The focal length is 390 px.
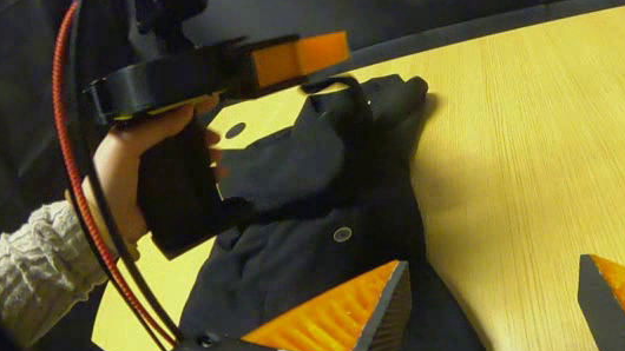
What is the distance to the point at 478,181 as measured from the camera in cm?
36.2

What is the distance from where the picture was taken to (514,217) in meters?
0.308

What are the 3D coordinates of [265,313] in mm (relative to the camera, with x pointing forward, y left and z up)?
(360, 58, -151)

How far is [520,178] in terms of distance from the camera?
1.101 ft

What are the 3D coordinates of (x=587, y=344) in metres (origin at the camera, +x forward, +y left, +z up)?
(0.194, -0.168, -0.143)

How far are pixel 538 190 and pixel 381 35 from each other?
2.275 feet

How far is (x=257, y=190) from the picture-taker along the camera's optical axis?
1.594 ft

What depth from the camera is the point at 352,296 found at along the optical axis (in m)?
0.128

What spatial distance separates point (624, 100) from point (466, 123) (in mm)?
198

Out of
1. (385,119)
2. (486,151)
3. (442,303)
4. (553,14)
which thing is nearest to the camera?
(442,303)

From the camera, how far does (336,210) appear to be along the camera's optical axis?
1.355ft

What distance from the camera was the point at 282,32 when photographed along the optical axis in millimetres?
919

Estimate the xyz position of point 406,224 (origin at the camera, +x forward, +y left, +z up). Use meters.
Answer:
(0.347, -0.084, -0.051)

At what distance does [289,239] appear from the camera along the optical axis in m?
0.418

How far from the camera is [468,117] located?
448 mm

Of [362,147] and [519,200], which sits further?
[362,147]

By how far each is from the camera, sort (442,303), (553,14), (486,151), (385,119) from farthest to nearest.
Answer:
(553,14) → (385,119) → (486,151) → (442,303)

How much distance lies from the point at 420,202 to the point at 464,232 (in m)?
0.068

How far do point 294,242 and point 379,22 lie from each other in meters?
0.682

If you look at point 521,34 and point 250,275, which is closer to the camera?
point 250,275

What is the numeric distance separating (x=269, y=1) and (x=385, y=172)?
0.684 metres

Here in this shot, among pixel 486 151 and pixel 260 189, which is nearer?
pixel 486 151

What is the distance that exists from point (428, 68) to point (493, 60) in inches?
4.43
